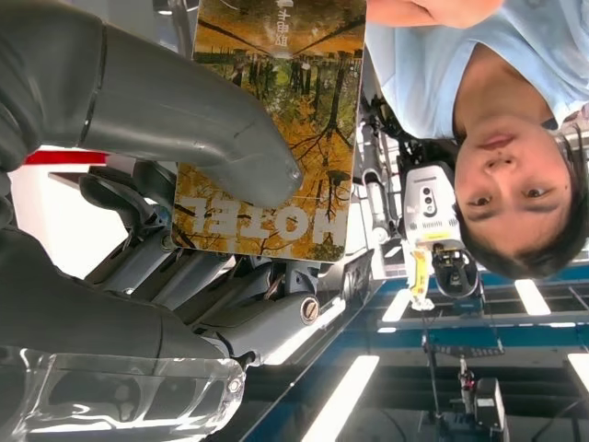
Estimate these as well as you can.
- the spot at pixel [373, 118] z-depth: 206.0 cm
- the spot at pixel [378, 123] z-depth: 204.6 cm
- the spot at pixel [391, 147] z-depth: 201.2 cm
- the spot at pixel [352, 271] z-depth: 500.1 cm
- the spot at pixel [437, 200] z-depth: 175.9 cm
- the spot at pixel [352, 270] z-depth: 500.1 cm
